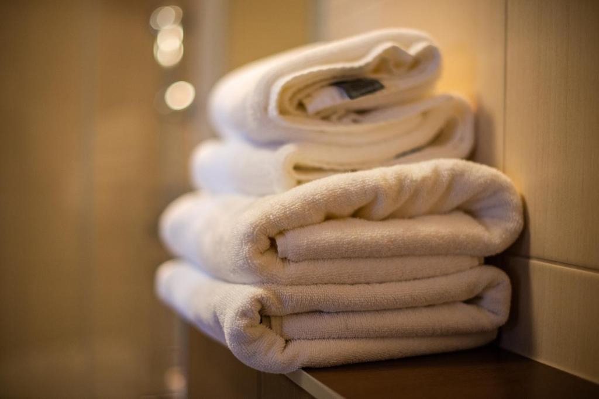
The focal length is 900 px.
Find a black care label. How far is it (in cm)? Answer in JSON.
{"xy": [358, 86], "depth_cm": 83.7}
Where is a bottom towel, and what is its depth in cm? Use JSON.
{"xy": [340, 315], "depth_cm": 75.2}
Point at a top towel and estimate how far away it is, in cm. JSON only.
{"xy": [327, 90], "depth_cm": 83.5}
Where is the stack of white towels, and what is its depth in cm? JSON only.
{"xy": [336, 223], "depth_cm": 75.6}
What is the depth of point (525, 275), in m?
0.792
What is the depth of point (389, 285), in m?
0.761
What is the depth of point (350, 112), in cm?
86.0
